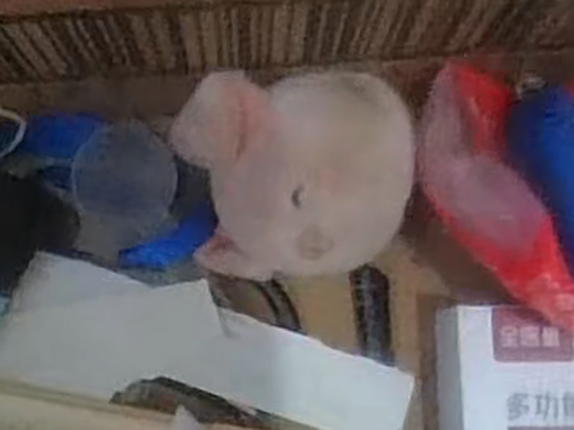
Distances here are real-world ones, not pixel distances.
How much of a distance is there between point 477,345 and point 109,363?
0.158 metres

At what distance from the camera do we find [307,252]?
0.387 meters

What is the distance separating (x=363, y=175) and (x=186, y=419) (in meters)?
0.133

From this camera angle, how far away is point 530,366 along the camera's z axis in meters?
0.392

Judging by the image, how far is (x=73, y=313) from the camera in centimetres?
42.0

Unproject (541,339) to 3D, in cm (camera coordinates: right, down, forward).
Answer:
(10.3, 5.0, 39.3)

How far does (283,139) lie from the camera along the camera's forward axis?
36.2 centimetres

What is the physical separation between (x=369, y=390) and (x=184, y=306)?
0.290 feet

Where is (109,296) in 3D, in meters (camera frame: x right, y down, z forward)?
(-0.079, 0.036, 0.422)

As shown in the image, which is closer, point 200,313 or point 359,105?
point 359,105

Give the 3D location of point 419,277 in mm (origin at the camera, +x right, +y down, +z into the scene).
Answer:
(61, 29, 445)

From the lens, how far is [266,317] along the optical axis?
0.435 meters

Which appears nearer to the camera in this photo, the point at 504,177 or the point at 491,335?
the point at 504,177

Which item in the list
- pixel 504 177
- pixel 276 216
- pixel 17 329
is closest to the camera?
pixel 504 177

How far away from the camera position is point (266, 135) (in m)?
0.363

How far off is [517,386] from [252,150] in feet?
0.471

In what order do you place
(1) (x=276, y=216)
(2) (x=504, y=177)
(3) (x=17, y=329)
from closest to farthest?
1. (2) (x=504, y=177)
2. (1) (x=276, y=216)
3. (3) (x=17, y=329)

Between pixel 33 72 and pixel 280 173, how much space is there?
101 mm

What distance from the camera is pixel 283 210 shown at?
0.376 meters

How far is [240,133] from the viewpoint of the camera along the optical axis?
14.36 inches

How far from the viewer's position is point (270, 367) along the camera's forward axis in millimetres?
423

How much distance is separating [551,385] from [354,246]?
9.7 cm

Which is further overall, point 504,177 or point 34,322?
point 34,322
